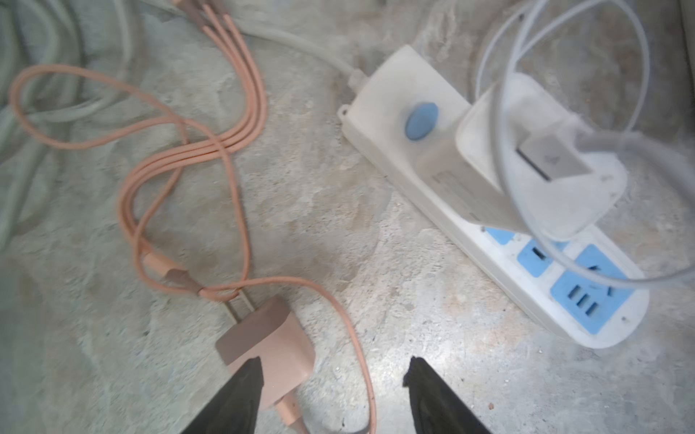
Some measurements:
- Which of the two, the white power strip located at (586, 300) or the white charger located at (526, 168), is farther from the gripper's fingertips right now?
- The white power strip
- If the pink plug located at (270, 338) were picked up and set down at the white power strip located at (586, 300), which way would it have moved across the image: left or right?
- Right
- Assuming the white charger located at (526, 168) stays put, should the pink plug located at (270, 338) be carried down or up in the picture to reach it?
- Up
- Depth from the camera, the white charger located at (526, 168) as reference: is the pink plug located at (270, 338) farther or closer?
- Farther
